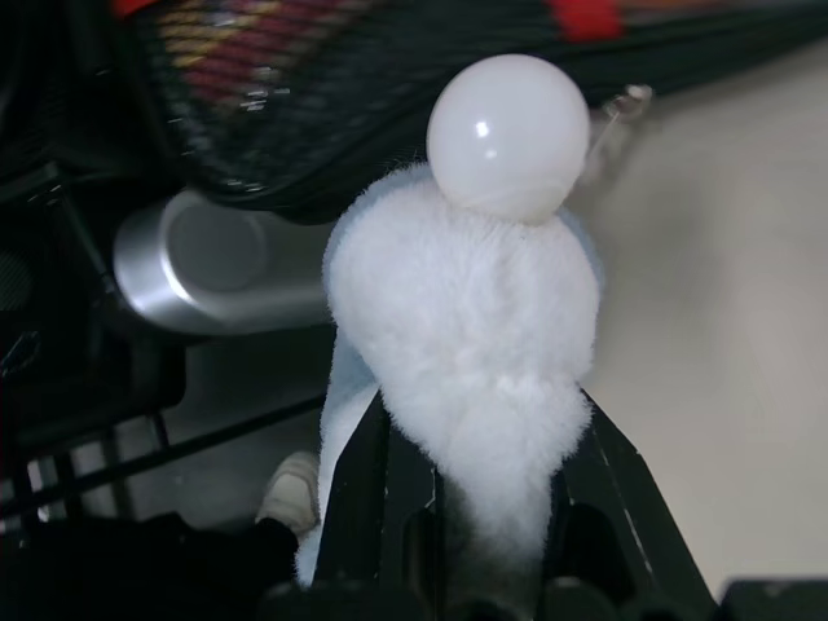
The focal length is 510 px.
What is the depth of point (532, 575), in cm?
6.6
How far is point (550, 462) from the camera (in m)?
0.066
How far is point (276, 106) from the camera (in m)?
0.150
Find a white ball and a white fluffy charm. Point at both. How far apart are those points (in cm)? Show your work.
White ball: pixel (510, 119), depth ≈ 6.3 cm
White fluffy charm: pixel (463, 283), depth ≈ 6.5 cm
Gap across the image ≈ 2.1 cm
Depth gap = 6.5 − 6.3 = 0.2 cm
Distance = √(gap across the image² + depth gap²) = √(2.1² + 0.2²) = 2.1 cm
